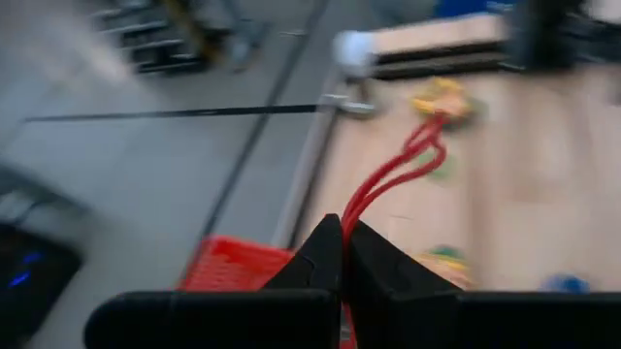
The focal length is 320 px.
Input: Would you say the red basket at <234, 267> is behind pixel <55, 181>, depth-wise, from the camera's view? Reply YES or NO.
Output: NO.
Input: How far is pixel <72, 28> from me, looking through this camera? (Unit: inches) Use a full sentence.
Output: The distance from the camera to pixel <72, 28> is 193.1 in.
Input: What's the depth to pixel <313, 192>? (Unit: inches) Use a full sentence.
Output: The z-distance from the camera to pixel <313, 192> is 22.4 in.
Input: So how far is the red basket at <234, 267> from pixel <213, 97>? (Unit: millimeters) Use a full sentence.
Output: A straight line from the red basket at <234, 267> to pixel <213, 97> would be 2397 mm long.
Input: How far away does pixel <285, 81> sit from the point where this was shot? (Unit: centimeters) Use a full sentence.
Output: Pixel <285, 81> is at a depth of 227.4 cm.
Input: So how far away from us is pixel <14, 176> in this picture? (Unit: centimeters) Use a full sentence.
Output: Pixel <14, 176> sits 189.2 cm from the camera.
